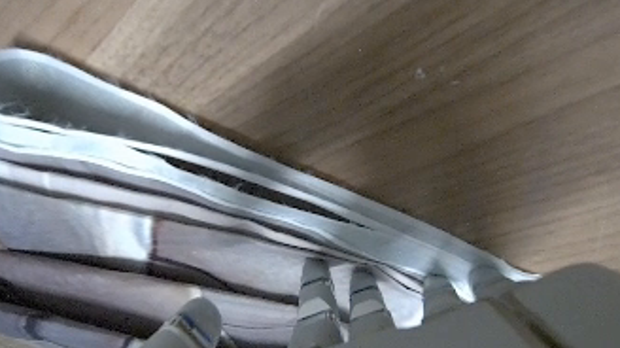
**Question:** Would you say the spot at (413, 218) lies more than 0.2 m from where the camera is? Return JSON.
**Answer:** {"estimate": false}

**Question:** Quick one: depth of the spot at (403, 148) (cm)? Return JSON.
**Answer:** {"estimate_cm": 15.4}

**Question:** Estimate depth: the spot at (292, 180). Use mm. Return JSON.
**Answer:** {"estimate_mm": 166}

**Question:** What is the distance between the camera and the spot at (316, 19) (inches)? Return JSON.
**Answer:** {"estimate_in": 5.0}

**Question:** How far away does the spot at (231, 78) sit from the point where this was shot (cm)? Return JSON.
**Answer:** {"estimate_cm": 15.1}

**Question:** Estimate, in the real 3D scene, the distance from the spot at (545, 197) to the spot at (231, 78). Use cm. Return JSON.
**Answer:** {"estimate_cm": 11.9}

